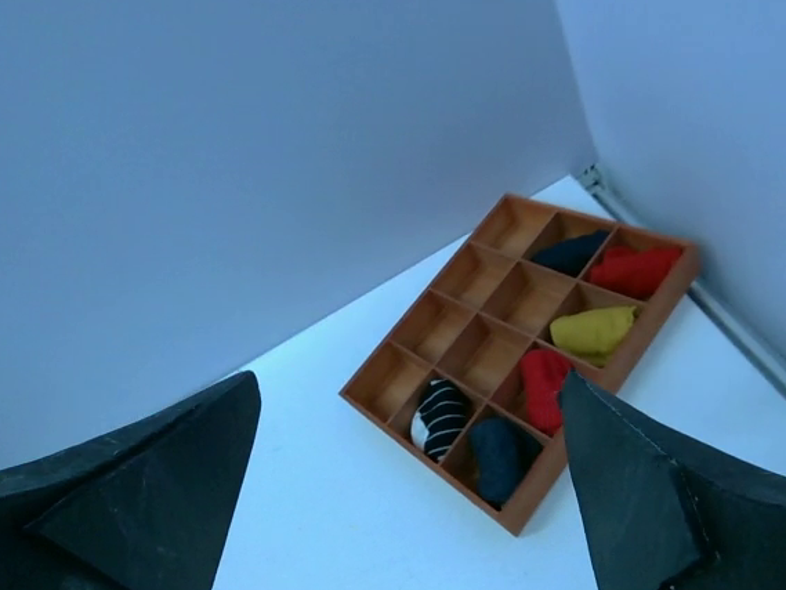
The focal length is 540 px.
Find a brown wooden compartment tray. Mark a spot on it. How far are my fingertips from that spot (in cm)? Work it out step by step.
Where the fingertips would meet: pixel (407, 388), depth ~ 14.9 cm
Brown wooden compartment tray: pixel (488, 310), depth ~ 64.5 cm
Forward = object depth - fingertip depth = 64.5 - 14.9 = 49.6 cm
Right of the fingertips ~ 7.8 cm
Down from the fingertips ~ -3.1 cm
Straight-line distance = sqrt(forward**2 + right**2 + down**2) = sqrt(49.6**2 + 7.8**2 + (-3.1)**2) = 50.3 cm
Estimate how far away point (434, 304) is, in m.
0.69
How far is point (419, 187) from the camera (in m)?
0.71
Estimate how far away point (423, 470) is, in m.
0.59
